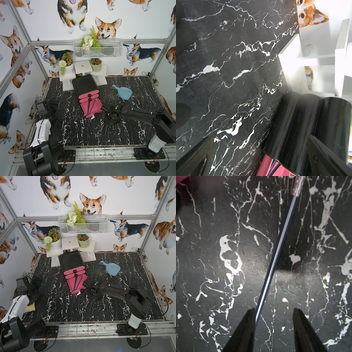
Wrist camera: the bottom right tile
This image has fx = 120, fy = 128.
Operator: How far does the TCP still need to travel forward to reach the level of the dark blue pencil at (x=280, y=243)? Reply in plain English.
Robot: In the pointing direction, the distance still to close between the jaws and the dark blue pencil at (x=280, y=243) is 1.7 inches.
